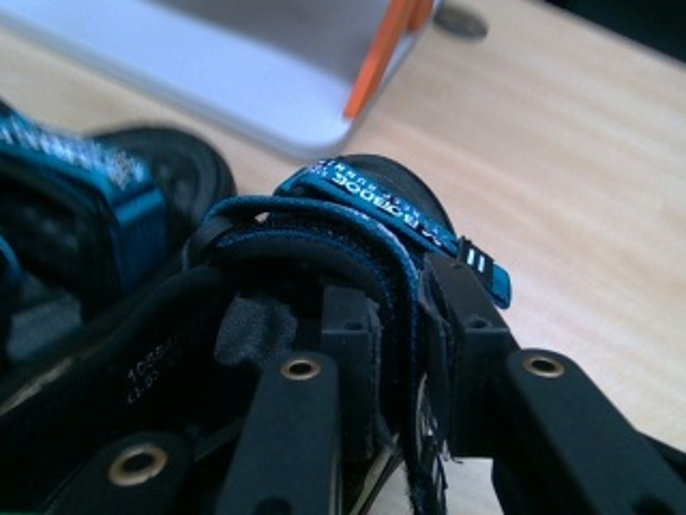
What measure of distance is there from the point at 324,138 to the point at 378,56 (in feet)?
0.160

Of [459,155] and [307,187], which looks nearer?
[307,187]

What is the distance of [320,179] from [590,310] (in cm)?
16.9

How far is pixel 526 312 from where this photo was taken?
22.0 cm

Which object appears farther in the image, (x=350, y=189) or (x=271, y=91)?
(x=271, y=91)

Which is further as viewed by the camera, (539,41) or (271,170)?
(539,41)

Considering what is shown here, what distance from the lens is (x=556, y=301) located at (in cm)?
22.7

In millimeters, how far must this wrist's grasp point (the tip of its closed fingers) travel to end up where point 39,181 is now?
111

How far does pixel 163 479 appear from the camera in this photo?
0.053 meters

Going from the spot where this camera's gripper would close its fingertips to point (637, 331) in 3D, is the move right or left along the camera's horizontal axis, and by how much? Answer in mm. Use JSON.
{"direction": "right", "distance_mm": 135}

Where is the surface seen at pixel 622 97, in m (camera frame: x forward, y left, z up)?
(0.340, -0.209, 0.119)

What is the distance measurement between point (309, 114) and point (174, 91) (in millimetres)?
71

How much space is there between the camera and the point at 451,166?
26.4 cm

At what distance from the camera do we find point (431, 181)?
0.838ft

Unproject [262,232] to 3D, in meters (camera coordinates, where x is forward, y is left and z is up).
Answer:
(0.106, 0.018, 0.006)

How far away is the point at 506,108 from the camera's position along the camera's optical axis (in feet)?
1.000

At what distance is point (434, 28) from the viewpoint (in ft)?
1.116

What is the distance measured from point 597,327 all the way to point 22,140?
24.5 centimetres

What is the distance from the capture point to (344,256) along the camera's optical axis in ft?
0.331

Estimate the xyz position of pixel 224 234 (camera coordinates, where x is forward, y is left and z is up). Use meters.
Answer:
(0.112, 0.028, 0.005)

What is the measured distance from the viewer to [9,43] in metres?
0.252

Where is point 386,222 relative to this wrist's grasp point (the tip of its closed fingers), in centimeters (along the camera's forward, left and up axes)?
(1.2, 0.0, 1.6)

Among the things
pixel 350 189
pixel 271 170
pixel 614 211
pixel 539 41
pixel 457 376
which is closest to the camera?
pixel 457 376

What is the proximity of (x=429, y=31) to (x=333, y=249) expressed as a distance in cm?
29.3

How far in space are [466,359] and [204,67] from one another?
0.237 meters

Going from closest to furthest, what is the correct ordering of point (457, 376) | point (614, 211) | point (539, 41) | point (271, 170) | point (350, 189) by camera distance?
point (457, 376) → point (350, 189) → point (271, 170) → point (614, 211) → point (539, 41)

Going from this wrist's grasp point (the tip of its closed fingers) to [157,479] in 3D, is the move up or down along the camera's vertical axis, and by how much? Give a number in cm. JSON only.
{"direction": "down", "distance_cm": 1.8}
